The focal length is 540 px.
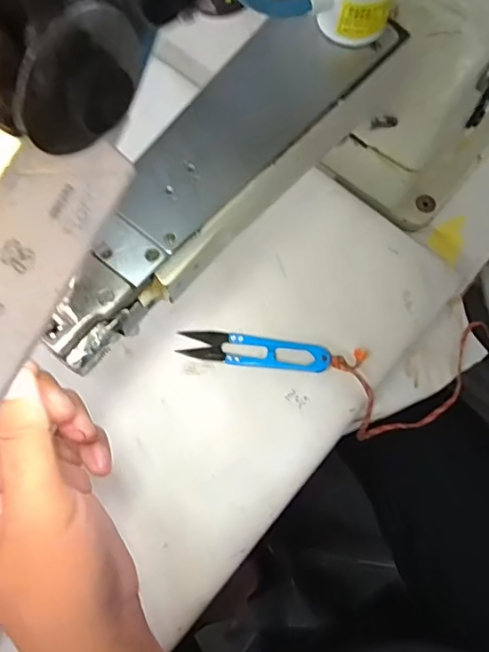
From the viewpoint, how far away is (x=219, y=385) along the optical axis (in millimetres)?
363

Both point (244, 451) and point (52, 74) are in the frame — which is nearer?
point (52, 74)

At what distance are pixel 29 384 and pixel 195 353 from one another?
0.156 meters

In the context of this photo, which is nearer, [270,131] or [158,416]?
[270,131]

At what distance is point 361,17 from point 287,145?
69 mm

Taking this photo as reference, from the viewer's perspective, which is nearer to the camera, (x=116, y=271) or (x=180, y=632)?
(x=116, y=271)

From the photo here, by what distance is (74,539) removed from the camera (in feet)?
0.681

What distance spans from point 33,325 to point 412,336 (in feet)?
1.002

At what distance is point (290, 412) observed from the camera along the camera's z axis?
358 millimetres

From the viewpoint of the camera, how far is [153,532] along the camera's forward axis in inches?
13.00

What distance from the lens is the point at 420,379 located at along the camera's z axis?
390 millimetres

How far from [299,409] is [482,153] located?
0.259 m

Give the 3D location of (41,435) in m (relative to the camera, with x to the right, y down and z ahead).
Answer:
(-0.083, 0.045, 0.218)

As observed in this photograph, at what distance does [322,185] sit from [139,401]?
0.208 meters

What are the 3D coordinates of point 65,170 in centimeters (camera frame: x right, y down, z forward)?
(-3.9, -3.4, 11.8)

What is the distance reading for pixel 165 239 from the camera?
24.4 centimetres

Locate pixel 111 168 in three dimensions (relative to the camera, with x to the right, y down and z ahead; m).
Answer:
(-0.031, -0.036, 0.125)

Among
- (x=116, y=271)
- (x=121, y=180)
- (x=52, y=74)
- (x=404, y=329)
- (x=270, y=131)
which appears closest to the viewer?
(x=52, y=74)

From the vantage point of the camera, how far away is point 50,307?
11.5cm

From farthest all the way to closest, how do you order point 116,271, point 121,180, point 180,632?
point 180,632
point 116,271
point 121,180

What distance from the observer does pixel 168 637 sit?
1.021ft

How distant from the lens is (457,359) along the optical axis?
0.401 metres

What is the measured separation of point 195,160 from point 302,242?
15.3cm
